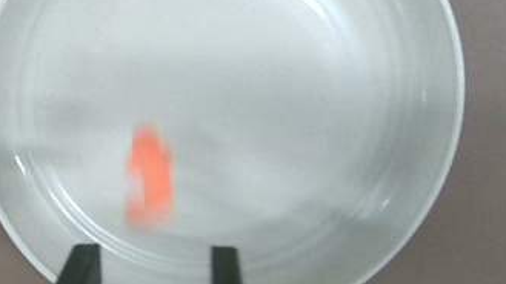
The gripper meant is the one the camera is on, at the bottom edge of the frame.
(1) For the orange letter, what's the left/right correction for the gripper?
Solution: About 0.9 centimeters to the left, I think.
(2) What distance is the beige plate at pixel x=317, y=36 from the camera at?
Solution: 25.5 centimeters from the camera.
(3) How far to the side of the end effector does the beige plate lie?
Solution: Should be 6.3 centimeters to the right.
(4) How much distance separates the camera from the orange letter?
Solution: Depth: 26.0 centimeters.
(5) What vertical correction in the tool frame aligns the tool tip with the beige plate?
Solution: Go 6.2 centimeters up.
